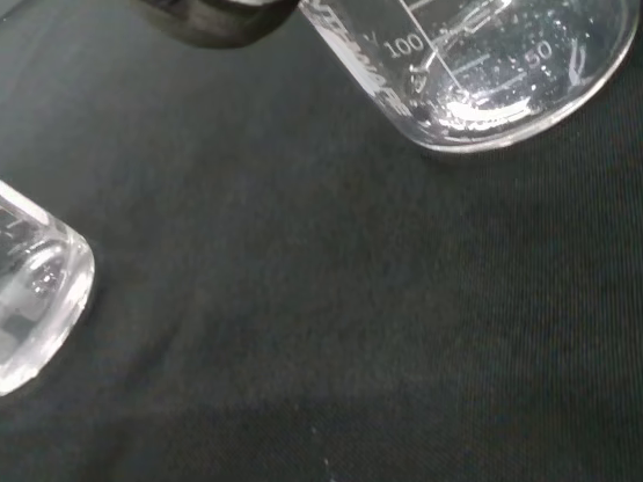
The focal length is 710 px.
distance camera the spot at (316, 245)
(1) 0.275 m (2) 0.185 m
(2)
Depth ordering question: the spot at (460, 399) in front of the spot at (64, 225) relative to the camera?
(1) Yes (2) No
(1)
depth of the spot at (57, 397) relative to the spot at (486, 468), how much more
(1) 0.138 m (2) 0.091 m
(2)
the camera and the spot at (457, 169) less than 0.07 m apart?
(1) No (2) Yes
(1)
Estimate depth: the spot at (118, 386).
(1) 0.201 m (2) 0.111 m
(1)
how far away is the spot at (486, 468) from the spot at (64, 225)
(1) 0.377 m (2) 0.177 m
(2)
